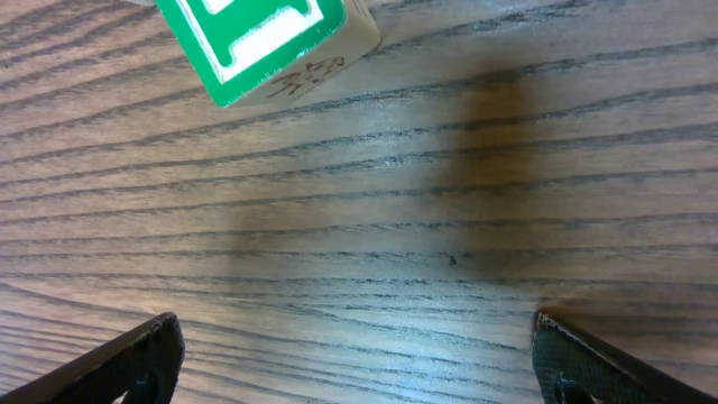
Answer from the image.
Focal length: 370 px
[request] Current distance from fingertips to the block at pixel (267, 46)? I need it in cm. Tell me briefly.
[reply] Estimated at 7.1 centimeters.
